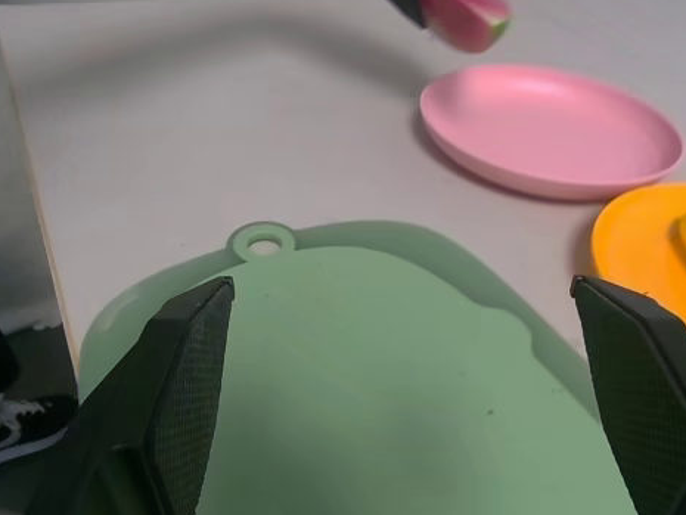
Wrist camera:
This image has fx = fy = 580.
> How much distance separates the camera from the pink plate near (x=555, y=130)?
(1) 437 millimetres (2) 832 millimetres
(1) 437 millimetres
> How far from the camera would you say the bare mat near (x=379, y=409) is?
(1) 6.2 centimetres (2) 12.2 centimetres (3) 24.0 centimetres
(3) 24.0 centimetres
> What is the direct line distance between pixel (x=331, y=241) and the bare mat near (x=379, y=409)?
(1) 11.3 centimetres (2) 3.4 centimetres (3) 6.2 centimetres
(1) 11.3 centimetres
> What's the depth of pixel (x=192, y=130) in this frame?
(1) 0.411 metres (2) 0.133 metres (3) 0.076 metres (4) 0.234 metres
(1) 0.411 metres
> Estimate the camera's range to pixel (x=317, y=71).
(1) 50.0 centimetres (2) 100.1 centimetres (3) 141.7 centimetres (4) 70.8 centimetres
(1) 50.0 centimetres
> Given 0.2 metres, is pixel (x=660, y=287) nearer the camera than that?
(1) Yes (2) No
(2) No
